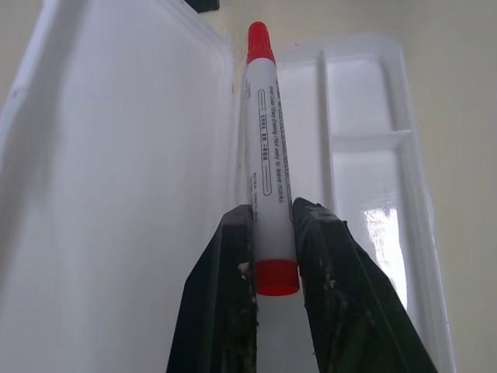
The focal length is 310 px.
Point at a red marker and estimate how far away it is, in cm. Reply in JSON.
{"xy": [268, 155], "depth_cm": 10.4}
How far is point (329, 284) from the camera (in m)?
0.063
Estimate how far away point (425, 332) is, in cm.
12.7
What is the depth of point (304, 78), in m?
0.187
